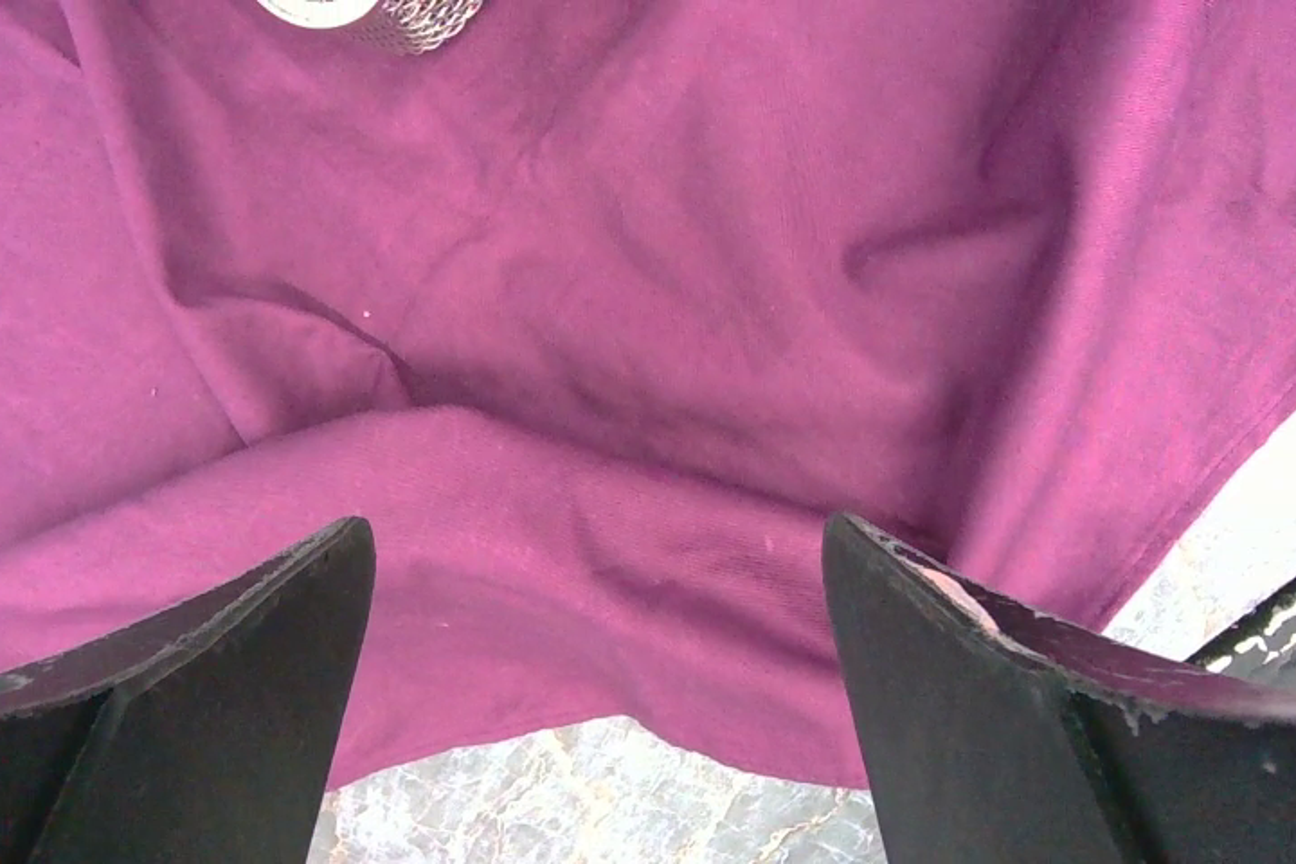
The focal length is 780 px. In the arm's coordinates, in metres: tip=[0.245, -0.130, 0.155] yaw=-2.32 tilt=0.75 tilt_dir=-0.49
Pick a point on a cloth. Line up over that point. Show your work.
Cloth: at (589, 292)
Going straight down, the gripper lands at: (688, 422)
Error right in the picture ≈ -0.037 m
Error up in the picture ≈ 0.047 m
Picture right, in the arm's axes = (cos(yaw), sin(yaw)) = (cos(-2.32), sin(-2.32)) = (-0.681, -0.732)
Picture up, in the arm's axes = (-sin(yaw), cos(yaw)) = (0.732, -0.681)
Move = error right × picture right + error up × picture up = -0.037 × (-0.681, -0.732) + 0.047 × (0.732, -0.681) = (0.060, -0.005) m
Goal = tip + move = (0.245, -0.130) + (0.060, -0.005) = (0.305, -0.135) m
Length of the move = √(0.060² + (-0.005)²) = 0.060 m
Lined up already (within 0.02 m)? 0.060 ≥ 0.02, so no
